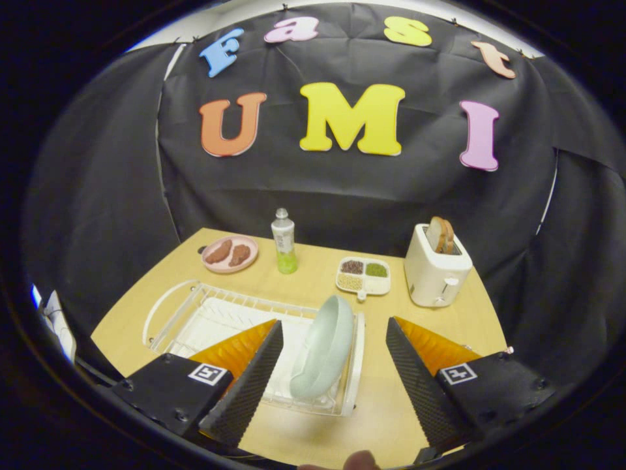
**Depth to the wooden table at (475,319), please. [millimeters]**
403 mm

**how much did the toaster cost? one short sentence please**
i can't tell the toaster's price from a photo.

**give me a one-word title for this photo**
kitchenware

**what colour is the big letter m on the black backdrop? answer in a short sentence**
the big letter m is yellow.

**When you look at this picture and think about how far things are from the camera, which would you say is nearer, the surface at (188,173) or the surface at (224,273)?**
the surface at (224,273)

